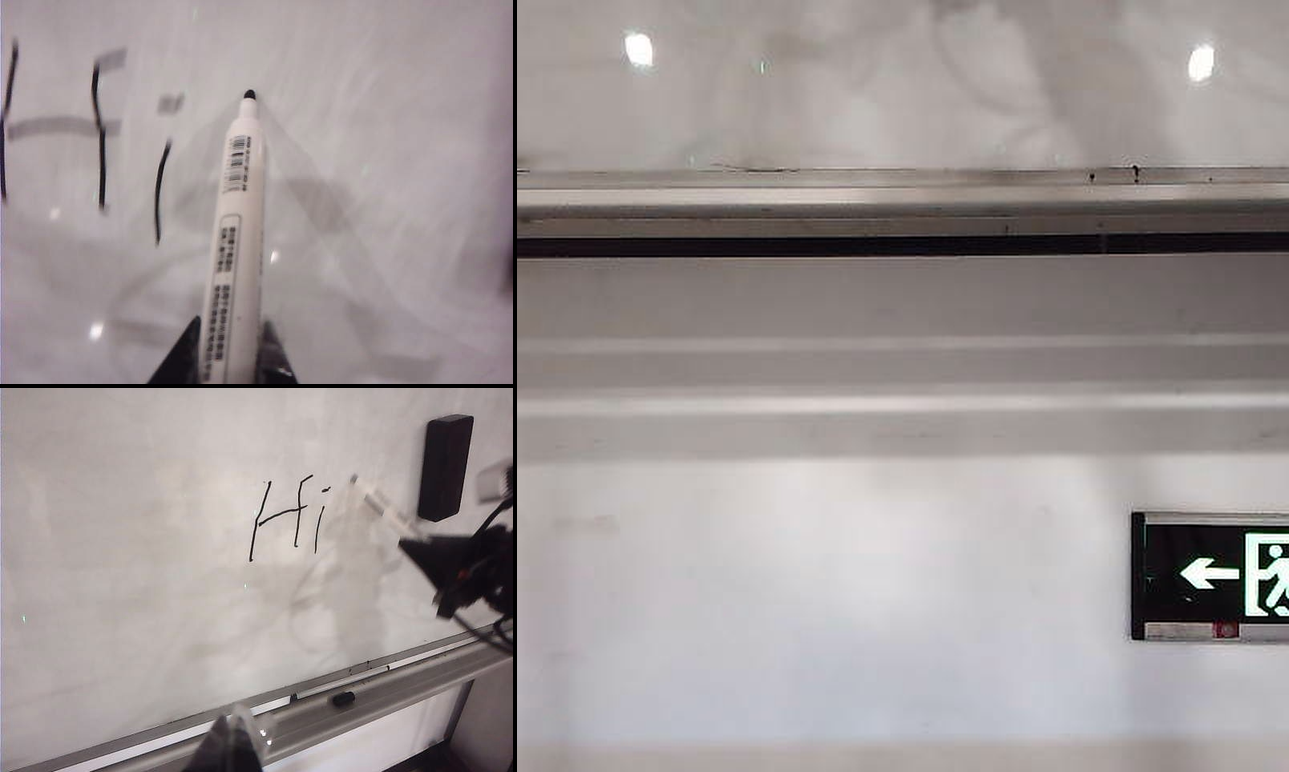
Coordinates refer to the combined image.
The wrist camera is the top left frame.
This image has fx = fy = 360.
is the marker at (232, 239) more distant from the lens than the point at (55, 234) No
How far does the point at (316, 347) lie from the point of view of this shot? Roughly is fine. 0.20 metres
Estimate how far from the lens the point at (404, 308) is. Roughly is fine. 0.18 metres
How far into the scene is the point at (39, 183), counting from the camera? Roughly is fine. 0.19 metres
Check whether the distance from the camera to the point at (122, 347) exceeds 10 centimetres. Yes
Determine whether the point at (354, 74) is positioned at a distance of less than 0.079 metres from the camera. No
